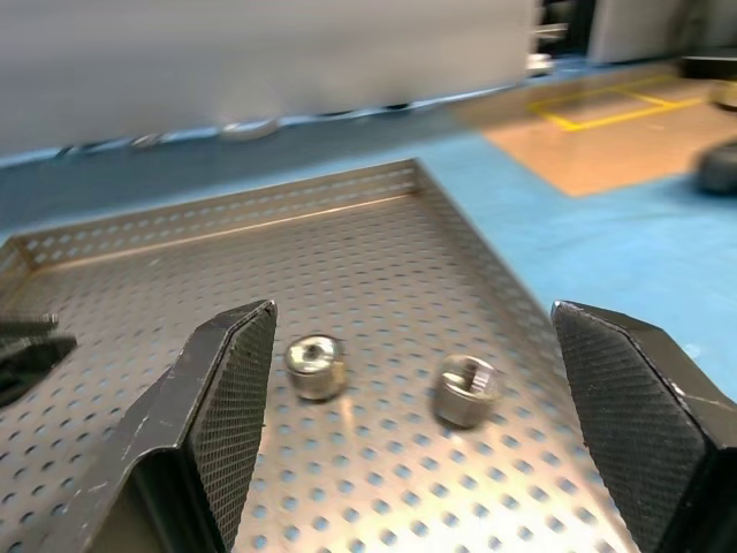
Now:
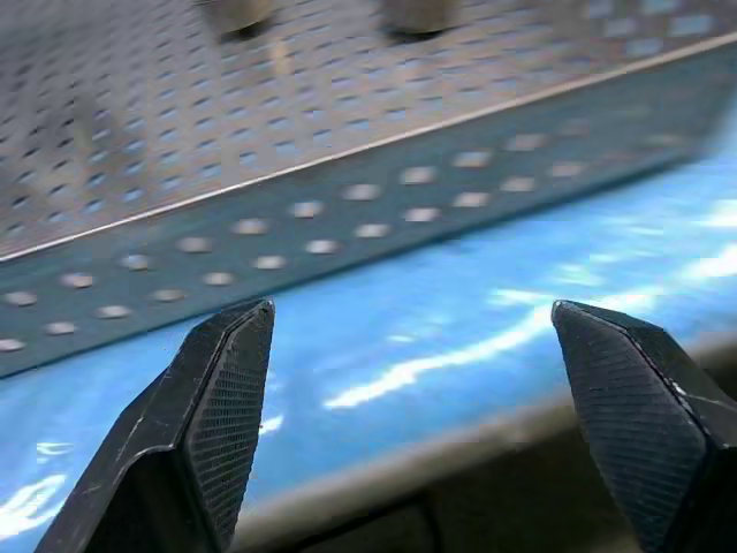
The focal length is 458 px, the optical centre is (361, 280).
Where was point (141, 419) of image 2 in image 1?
on the gripper
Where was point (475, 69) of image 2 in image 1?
[504, 456]
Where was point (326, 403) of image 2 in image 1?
out of view
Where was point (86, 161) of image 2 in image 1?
hidden
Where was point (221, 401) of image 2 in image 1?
on the gripper
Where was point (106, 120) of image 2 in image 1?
hidden
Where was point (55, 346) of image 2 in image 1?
out of view
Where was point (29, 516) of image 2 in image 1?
out of view
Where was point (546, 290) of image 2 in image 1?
out of view
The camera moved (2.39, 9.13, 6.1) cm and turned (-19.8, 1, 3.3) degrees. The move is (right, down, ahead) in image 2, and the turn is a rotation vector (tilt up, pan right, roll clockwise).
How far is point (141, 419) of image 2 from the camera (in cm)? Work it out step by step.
Same point in image 1: it moves with the camera, so can't triangulate
Estimated depth ~ 6.1 cm
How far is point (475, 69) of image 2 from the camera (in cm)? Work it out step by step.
Same point in image 1: (504, 456)
Lens distortion: small
With the camera's turn undone = (504, 456) rotated by (19.8, -1, -3.3) degrees = (491, 282)
Shift in y = 282 - 69 = 213 px
Pixels from centre = 282 - 280 = 2 px
Depth = (focal length * move down - pixels from centre * move ahead) / shift = (458 * 9.13 - 2 * 6.1) / 213 = (4181.54 - 12.2) / 213 = 4169.34 / 213 = 19.6 cm
